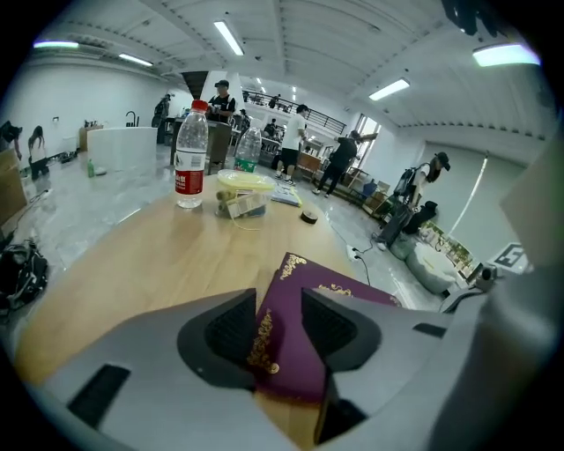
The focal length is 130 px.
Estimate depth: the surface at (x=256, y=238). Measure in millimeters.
257 millimeters

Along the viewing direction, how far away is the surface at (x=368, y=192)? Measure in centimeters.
318.5 centimeters

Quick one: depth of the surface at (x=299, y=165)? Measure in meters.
3.555 meters

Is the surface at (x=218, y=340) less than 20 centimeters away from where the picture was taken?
yes

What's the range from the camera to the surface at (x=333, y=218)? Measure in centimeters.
187.7 centimeters

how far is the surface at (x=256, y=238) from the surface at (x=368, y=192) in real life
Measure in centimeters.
391.0 centimeters

